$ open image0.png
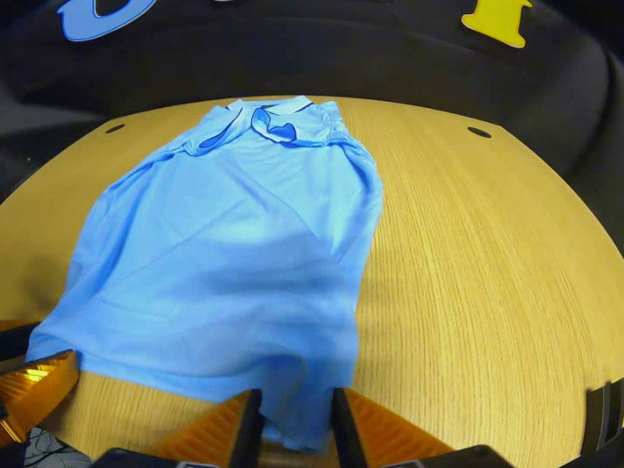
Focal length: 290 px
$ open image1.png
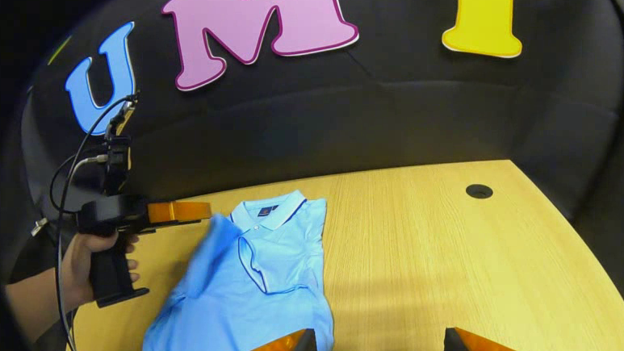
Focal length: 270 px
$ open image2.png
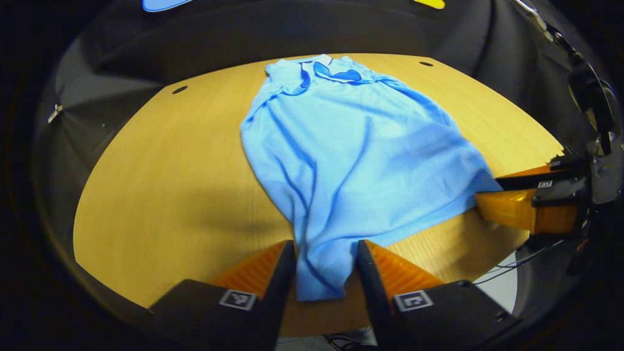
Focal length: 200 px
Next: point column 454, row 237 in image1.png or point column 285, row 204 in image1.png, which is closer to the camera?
point column 454, row 237 in image1.png
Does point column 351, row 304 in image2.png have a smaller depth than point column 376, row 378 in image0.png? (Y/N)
Y
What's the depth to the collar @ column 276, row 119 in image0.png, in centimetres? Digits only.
44.0
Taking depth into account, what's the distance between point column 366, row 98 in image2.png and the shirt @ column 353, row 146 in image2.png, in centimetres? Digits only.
13.6
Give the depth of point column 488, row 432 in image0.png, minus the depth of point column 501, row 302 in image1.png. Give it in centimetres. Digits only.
-10.1
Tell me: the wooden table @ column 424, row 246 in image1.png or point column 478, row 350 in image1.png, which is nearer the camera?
point column 478, row 350 in image1.png
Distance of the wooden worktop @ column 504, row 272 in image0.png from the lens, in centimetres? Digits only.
19.9
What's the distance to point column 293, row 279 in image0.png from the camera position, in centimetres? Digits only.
18.2
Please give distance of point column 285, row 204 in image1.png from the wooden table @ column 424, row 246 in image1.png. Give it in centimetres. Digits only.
30.2
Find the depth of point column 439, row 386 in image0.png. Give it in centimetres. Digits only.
12.9
